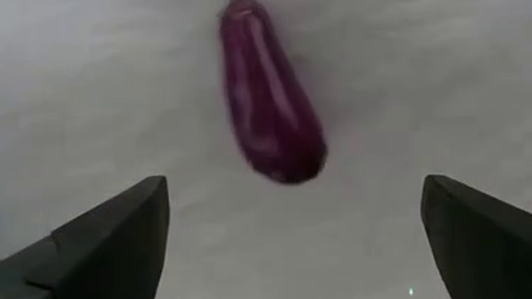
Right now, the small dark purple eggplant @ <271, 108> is 1 in from the gripper tips.
